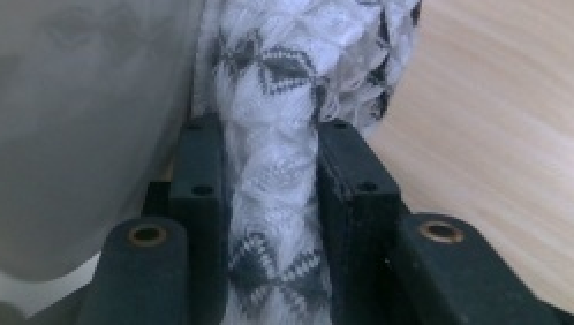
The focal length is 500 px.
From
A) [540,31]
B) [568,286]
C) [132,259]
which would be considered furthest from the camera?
[540,31]

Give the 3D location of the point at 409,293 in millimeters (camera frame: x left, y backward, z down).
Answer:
(-16, -70, 17)

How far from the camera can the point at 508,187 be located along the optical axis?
0.215 meters

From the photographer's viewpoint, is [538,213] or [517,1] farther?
[517,1]

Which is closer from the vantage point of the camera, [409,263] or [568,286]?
[409,263]

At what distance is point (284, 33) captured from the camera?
9.4 centimetres

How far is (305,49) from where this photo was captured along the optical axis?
0.307 feet

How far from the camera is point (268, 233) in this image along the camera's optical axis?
3.34 inches

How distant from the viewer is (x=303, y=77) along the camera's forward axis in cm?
9.2

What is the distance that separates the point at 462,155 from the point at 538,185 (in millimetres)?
30

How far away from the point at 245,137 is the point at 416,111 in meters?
0.153

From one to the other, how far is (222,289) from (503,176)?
0.556 ft

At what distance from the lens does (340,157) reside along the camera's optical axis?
0.086 metres

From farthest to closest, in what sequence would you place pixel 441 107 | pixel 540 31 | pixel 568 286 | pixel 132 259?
pixel 540 31 → pixel 441 107 → pixel 568 286 → pixel 132 259

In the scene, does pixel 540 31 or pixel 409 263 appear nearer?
pixel 409 263

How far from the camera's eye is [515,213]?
0.209m

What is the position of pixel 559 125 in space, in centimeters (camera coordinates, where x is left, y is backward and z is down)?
(-11.8, -23.6, -1.7)

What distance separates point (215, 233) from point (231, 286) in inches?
0.53

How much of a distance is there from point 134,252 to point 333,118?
0.178 feet

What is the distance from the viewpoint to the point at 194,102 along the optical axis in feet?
0.396

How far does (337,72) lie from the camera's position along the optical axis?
98 millimetres

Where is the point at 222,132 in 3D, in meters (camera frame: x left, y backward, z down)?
(0.013, -0.096, -0.006)

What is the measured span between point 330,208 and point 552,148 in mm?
178
